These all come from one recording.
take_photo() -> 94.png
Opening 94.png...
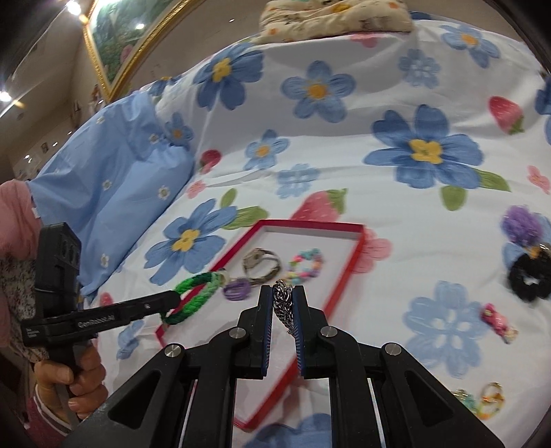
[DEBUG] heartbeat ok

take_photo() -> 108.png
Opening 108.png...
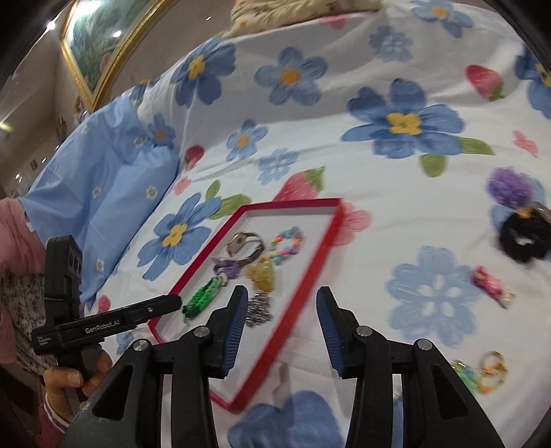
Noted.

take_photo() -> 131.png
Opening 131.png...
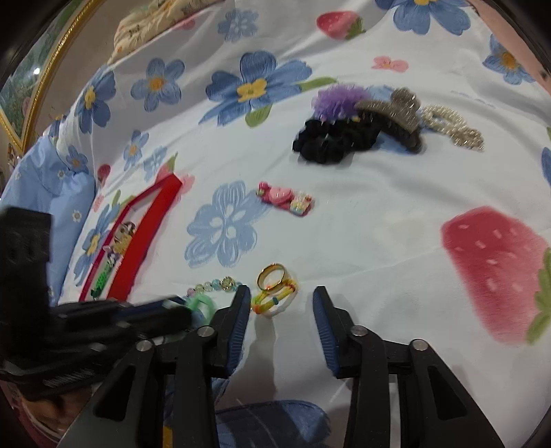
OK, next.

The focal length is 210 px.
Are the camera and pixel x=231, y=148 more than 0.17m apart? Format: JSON {"estimate": true}
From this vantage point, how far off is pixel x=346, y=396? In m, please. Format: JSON {"estimate_m": 0.081}
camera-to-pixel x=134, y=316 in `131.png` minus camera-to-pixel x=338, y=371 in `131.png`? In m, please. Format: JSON {"estimate_m": 0.039}
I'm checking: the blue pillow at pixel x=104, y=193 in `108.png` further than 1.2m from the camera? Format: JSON {"estimate": false}
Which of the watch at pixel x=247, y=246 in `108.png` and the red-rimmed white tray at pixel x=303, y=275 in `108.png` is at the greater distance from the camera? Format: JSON {"estimate": "watch"}
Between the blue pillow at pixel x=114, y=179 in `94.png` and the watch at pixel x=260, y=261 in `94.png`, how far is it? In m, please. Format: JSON {"estimate_m": 0.749}
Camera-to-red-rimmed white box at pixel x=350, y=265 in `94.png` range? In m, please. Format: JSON {"estimate_m": 0.247}
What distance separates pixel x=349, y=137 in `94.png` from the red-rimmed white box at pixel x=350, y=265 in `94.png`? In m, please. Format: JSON {"estimate_m": 0.355}
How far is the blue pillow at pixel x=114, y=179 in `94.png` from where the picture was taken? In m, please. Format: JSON {"estimate_m": 0.638}
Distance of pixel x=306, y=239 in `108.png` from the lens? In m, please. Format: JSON {"estimate_m": 0.291}
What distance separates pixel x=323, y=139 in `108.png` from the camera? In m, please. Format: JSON {"estimate_m": 0.431}
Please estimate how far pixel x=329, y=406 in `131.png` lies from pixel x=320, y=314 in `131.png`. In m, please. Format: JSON {"estimate_m": 0.053}
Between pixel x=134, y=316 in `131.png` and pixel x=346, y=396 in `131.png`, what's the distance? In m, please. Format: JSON {"estimate_m": 0.132}
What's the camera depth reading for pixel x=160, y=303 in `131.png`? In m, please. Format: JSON {"estimate_m": 0.127}
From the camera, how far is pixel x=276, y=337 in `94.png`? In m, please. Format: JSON {"estimate_m": 0.224}
